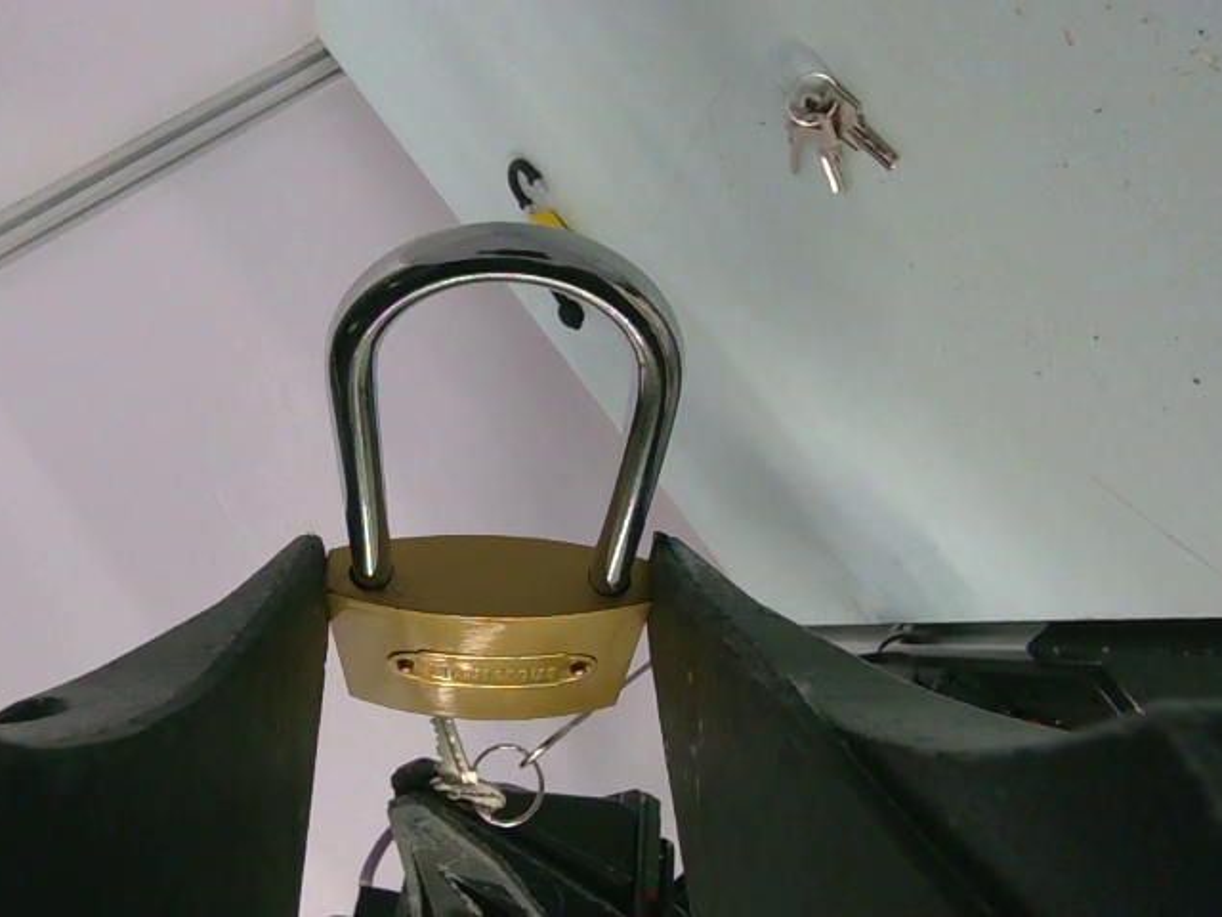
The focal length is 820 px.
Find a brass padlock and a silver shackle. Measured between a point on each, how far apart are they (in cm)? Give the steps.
Brass padlock: pixel (487, 625), depth ≈ 13.9 cm
Silver shackle: pixel (493, 253), depth ≈ 11.5 cm
Offset in the image plane ≈ 5.7 cm
Depth offset = 13.9 - 11.5 = 2.4 cm
Distance = √(offset in the image plane² + depth offset²) = √(5.7² + 2.4²) = 6.2 cm
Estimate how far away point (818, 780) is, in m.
0.07
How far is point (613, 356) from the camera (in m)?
0.67
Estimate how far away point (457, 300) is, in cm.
83.0
